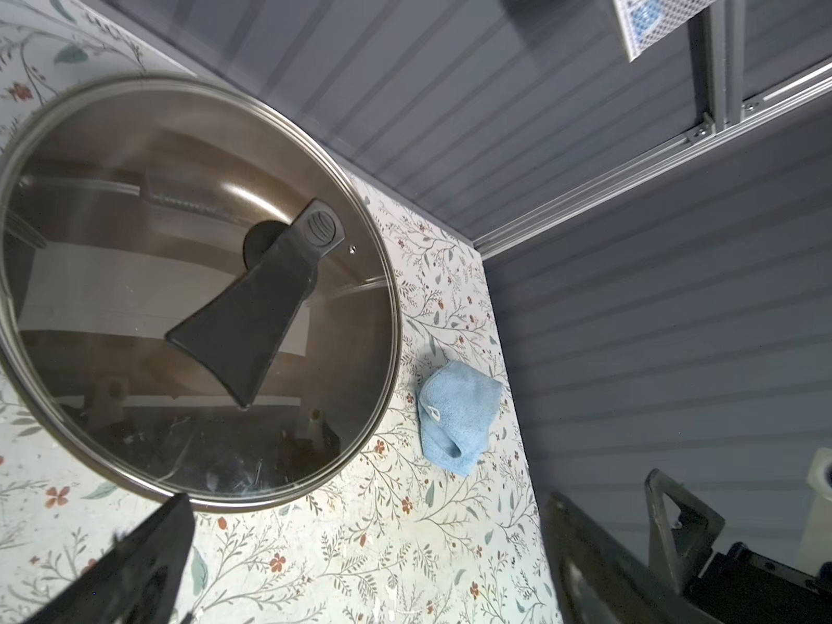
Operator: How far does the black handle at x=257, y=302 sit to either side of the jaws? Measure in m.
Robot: left: 0.05 metres
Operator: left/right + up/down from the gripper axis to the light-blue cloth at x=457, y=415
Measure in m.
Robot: right: 0.11 metres / down: 0.22 metres
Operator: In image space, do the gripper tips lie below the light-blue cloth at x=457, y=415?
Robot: yes
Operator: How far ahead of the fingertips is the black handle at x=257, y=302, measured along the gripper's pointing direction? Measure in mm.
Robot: 90 millimetres
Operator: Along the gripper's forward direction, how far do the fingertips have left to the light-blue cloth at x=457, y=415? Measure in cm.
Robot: 28 centimetres
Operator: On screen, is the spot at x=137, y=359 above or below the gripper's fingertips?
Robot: above
